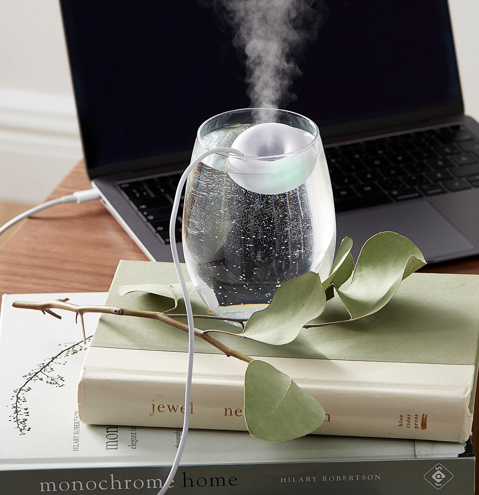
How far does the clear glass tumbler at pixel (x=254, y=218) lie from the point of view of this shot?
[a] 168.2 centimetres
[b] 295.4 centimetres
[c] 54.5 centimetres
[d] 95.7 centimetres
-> [c]
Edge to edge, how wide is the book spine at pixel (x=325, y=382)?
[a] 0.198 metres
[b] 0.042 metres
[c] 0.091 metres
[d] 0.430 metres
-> [b]
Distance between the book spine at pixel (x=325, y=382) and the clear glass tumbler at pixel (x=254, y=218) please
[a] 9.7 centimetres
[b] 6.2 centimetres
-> [a]
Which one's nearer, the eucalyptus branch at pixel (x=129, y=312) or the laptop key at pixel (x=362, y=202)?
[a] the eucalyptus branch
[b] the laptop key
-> [a]
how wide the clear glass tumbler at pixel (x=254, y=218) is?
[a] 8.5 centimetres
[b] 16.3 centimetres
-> [a]
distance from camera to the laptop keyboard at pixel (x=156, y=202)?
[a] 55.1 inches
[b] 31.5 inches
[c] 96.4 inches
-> [b]
